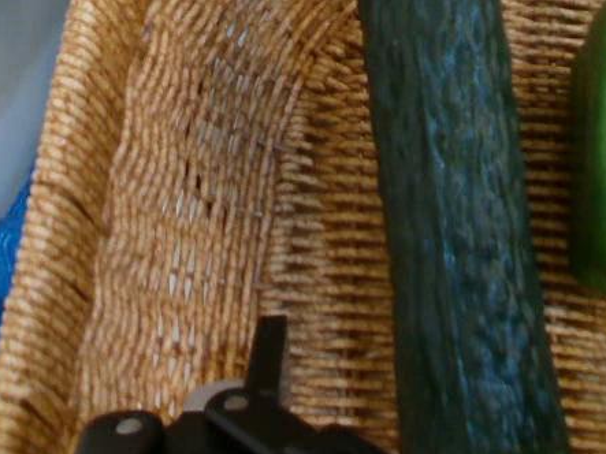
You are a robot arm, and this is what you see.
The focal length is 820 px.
Guess how far the point at <106, 358> is from the lens.
A. 7.6in
B. 19.1in
C. 12.0in

A

How far does the point at <115, 3> lie from the point of view of this shot?
A. 10.5in
B. 7.4in

B

For this image, determine the depth of the point at <270, 296>.
A. 9.2in
B. 2.8in
C. 5.1in
D. 1.6in

A

Say whether the point at <2, 230> sits closer to the lens than the point at <457, 257> does.
A. Yes
B. No

B

Estimate depth: the point at <136, 190>.
A. 5.6in
B. 8.1in

B

